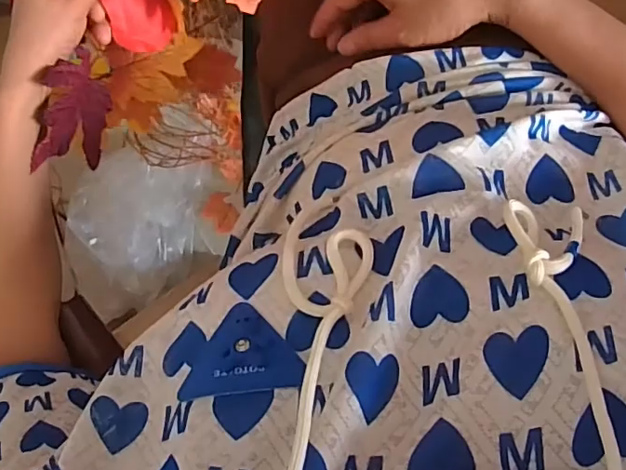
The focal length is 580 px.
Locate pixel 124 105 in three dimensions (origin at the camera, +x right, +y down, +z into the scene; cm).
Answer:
(-15.4, -10.4, 44.4)

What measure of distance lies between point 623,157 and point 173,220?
931mm

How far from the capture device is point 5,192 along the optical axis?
35.1 cm

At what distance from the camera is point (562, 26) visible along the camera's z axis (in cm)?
29.7

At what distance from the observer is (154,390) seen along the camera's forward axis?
249mm

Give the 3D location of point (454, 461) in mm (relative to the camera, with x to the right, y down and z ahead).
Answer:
(52, 84, 196)

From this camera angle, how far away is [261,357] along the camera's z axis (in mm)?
234

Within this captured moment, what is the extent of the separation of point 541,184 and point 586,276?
0.218 ft

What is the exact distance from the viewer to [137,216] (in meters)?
1.060

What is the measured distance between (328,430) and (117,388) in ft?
0.351

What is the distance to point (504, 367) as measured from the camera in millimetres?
210

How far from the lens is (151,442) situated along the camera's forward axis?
0.232 metres

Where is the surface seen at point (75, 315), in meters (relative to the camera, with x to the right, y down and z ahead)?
(-0.174, 0.063, 0.397)

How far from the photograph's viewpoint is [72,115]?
1.249 ft

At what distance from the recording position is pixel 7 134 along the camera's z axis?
0.352 m
